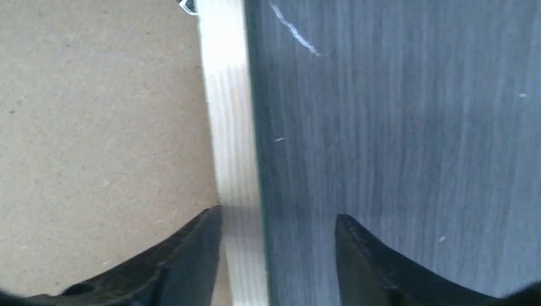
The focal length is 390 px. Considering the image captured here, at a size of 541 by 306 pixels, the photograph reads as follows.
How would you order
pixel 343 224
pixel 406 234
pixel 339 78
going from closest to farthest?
pixel 343 224, pixel 339 78, pixel 406 234

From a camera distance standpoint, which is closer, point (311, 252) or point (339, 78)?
point (339, 78)

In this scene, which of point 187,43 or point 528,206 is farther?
point 528,206

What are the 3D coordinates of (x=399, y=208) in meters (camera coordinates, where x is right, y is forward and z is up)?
(0.057, 0.167, -0.024)

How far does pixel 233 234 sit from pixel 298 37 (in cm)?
7.8

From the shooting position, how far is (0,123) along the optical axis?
15.4 cm

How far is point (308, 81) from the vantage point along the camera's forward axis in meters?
0.15

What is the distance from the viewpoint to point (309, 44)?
0.482 feet

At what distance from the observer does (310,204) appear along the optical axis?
167 mm

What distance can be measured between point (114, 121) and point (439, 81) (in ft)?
0.42

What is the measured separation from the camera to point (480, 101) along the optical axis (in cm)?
15.3

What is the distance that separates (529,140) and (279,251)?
11.6 cm

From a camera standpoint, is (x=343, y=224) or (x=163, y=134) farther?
(x=163, y=134)

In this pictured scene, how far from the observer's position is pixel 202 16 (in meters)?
0.13

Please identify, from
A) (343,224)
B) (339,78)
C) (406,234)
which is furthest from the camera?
(406,234)

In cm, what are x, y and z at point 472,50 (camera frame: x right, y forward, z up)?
(7.7, 14.7, 3.9)

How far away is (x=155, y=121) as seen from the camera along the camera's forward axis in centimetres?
15.4

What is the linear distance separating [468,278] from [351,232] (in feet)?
0.33

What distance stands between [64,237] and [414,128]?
0.506 ft

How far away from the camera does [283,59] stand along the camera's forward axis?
148 millimetres

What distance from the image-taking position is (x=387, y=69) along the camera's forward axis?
5.87 inches

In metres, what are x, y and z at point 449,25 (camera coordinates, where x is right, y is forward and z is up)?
(0.066, 0.144, 0.047)

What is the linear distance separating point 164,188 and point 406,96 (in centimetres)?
10.4
